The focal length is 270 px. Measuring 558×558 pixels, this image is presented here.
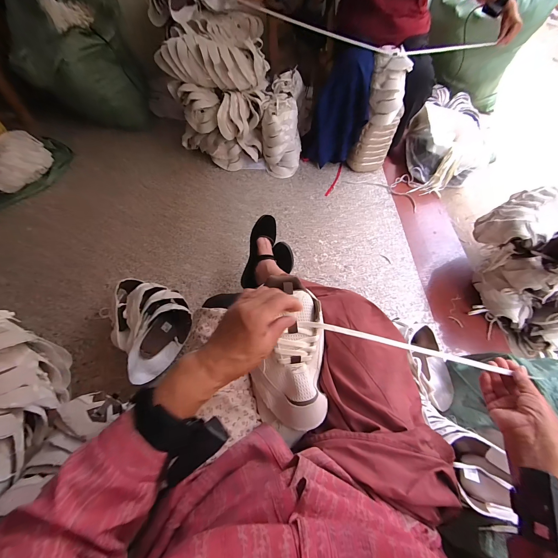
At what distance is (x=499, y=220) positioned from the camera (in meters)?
0.831

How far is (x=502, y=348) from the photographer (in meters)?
0.882

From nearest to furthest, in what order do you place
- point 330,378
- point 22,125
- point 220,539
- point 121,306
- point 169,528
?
point 220,539 → point 169,528 → point 330,378 → point 121,306 → point 22,125

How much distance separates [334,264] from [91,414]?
835mm

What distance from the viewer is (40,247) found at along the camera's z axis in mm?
1036

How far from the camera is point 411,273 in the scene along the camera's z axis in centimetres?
101.0

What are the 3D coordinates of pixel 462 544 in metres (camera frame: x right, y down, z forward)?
(0.335, 0.483, 0.494)

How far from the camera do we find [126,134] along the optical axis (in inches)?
57.15

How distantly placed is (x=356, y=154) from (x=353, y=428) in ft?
3.926

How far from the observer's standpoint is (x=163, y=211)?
45.71 inches

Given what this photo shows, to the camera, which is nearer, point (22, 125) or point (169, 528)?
point (169, 528)

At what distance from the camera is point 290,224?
1130 millimetres

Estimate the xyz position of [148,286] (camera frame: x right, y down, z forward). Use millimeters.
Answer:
(-392, 24, 812)

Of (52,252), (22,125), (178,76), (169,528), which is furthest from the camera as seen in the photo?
(22,125)

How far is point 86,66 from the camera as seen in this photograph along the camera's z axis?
1.195 meters

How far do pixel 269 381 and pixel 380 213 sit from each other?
3.257 feet

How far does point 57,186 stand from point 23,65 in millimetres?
462

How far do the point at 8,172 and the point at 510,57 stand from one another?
2.566 metres

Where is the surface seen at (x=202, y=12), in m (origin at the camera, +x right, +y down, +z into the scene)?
(-0.357, -1.250, 1.273)

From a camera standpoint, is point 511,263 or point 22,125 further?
point 22,125

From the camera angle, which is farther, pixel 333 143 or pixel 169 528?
pixel 333 143

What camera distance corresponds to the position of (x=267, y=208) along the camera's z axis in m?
1.184

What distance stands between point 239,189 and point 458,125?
1218 millimetres
